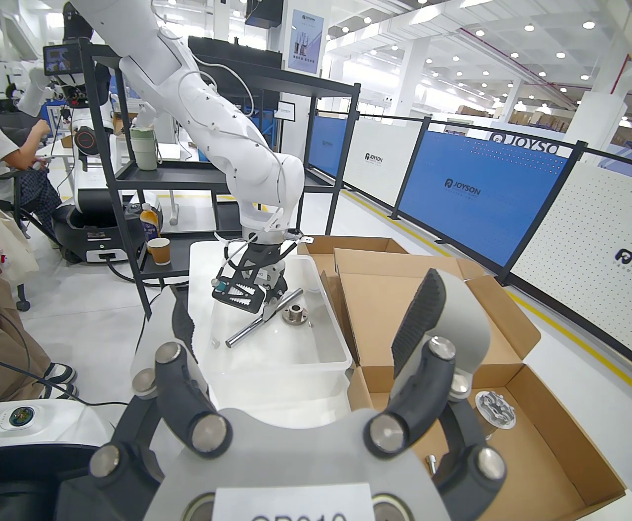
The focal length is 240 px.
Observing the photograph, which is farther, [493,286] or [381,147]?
[381,147]

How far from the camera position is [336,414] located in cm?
34.3

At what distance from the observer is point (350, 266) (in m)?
0.52

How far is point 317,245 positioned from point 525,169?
1918 mm

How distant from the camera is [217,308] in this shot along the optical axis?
0.48m

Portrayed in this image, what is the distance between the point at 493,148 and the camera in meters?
1.85

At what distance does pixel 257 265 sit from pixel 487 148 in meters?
2.38

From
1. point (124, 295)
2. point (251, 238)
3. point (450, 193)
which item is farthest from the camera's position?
point (450, 193)

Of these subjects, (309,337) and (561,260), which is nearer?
(309,337)

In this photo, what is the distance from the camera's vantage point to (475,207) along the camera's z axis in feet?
6.81

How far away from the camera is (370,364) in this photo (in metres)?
0.35

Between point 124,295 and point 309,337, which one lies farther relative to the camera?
point 124,295

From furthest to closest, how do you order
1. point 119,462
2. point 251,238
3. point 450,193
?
point 450,193
point 251,238
point 119,462

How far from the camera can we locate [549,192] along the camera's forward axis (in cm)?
154.5

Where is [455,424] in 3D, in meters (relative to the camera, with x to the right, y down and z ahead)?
(0.043, 0.051, 0.067)

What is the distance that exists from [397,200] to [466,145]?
100.2cm

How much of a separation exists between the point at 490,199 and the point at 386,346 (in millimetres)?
2192

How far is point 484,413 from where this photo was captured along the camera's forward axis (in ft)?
1.02

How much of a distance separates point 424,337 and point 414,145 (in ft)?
10.14

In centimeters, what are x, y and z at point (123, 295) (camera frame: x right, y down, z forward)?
(-110.3, 25.2, 137.5)

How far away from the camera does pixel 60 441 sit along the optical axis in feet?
1.42

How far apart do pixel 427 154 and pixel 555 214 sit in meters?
1.31

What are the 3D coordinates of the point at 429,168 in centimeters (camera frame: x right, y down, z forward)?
(128.1, -90.5, 248.1)
